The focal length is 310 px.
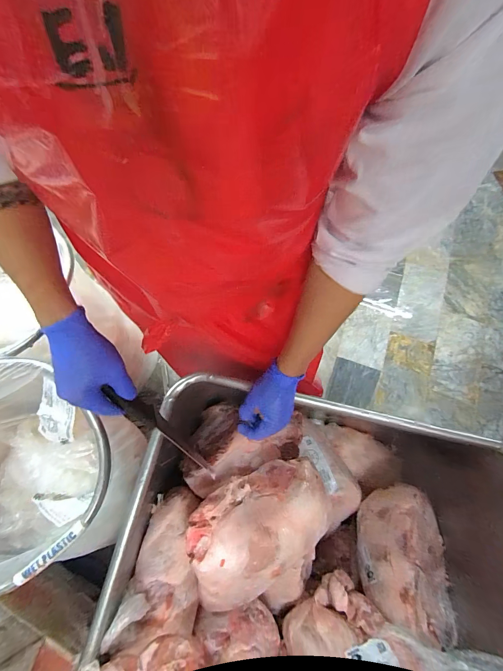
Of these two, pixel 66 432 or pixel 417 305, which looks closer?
pixel 66 432

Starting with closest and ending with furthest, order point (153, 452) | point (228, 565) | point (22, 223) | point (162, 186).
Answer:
1. point (162, 186)
2. point (22, 223)
3. point (228, 565)
4. point (153, 452)

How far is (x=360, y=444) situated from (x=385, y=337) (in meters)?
0.63

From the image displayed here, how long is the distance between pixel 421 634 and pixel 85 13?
93.6cm

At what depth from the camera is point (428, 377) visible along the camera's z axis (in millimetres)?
1340

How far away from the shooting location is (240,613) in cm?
61.1

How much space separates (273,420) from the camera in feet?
1.65

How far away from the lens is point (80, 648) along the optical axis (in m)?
0.66

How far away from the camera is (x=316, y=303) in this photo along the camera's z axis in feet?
1.42

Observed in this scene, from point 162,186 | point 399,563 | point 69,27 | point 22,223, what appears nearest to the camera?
point 69,27

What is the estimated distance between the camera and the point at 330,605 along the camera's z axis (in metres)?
0.64

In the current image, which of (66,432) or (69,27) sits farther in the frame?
(66,432)

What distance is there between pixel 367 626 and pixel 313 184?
795 millimetres

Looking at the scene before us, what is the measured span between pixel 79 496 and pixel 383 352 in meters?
1.21

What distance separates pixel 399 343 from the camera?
1367mm

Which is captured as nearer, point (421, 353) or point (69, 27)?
point (69, 27)

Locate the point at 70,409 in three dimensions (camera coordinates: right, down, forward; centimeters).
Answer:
(-32.2, 13.1, 55.6)

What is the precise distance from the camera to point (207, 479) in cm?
63.8

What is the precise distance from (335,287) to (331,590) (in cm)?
63.4

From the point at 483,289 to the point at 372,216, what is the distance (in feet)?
5.06

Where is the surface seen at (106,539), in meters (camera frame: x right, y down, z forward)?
(-0.284, 0.399, 0.613)

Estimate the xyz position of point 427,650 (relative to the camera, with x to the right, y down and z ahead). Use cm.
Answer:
(30.9, 55.2, 55.0)

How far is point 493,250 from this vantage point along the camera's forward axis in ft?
5.21
